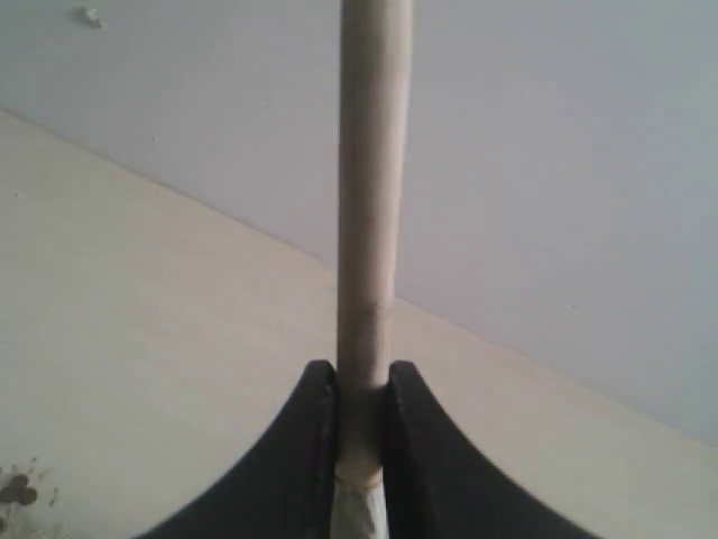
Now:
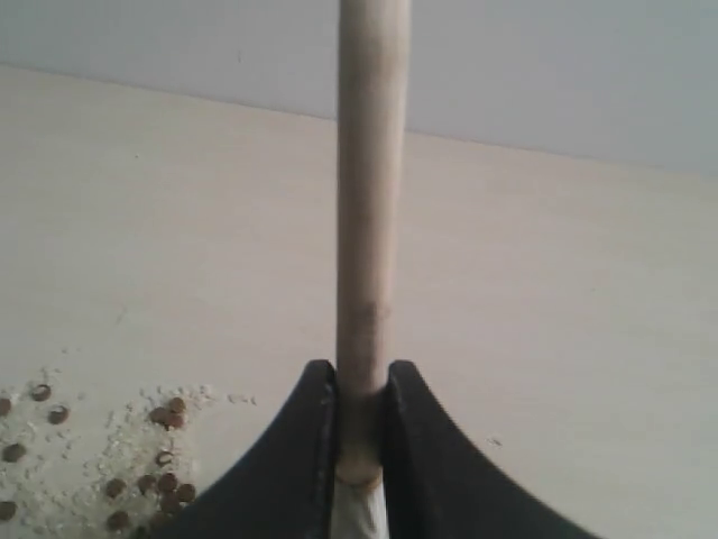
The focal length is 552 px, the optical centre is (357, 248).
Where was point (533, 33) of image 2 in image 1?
[415, 202]
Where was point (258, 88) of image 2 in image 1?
[171, 168]
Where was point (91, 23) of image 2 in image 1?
[33, 62]
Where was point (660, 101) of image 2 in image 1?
[504, 289]
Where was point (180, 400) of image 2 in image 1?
out of view
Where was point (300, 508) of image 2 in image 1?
on the gripper
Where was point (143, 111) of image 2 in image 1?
[50, 153]
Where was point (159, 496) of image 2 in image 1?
out of view
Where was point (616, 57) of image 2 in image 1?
[476, 243]
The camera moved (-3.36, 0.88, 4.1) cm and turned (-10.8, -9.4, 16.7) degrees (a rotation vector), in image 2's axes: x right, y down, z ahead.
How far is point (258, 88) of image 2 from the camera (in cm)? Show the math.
In image 1: (171, 168)
Lens distortion: small
Without the rotation = (171, 168) rotated by (10.8, 9.4, -16.7) degrees = (232, 110)
Parallax in x = 232 − 258 = -26 px
Pixels from centre = 232 − 357 = -125 px
Depth = (focal length × move right − pixels from centre × move ahead) / parallax = (552 × (-3.36) − (-125) × 4.1) / (-26) = (-1854.72 − (-512.5)) / (-26) = -1342.22 / (-26) = 51.6 cm
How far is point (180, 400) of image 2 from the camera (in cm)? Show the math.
In image 1: out of view, so can't triangulate
Estimated depth ≈ 26.7 cm
